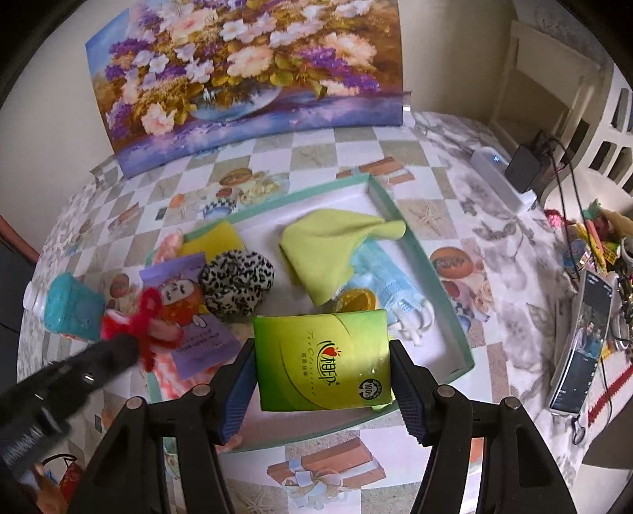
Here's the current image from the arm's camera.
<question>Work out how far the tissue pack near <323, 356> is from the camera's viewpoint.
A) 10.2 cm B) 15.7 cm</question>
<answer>A</answer>
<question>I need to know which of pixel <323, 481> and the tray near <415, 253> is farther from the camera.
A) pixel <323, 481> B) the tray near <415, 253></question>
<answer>B</answer>
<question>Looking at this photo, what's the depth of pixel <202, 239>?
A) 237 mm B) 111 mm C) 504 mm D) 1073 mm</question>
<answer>A</answer>
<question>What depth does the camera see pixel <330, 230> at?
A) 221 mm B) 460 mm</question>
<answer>A</answer>
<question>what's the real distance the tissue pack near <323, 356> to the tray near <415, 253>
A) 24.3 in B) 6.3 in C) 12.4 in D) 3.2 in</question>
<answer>B</answer>
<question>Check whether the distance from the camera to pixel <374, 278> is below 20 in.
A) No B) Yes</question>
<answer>B</answer>
